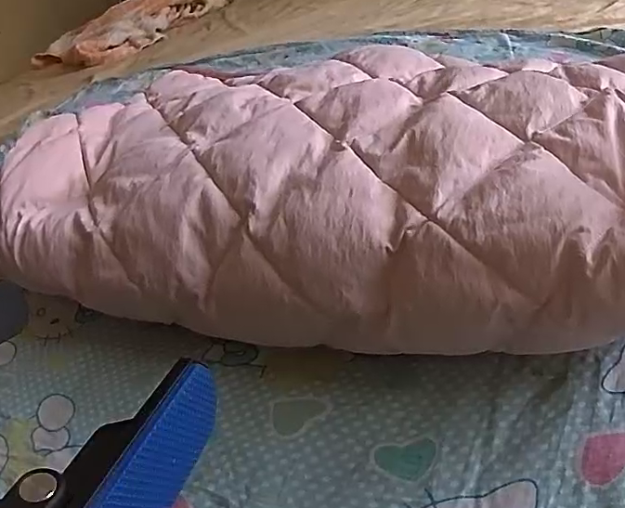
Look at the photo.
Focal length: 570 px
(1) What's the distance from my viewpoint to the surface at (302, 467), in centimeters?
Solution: 27.1 cm
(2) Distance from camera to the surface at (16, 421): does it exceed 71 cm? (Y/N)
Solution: N
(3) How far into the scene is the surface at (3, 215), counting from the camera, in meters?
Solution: 0.360 m
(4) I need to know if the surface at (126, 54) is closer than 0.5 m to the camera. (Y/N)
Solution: N
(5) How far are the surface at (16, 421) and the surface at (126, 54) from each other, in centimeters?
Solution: 98.4 cm
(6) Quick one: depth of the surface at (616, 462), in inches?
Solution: 8.7 in
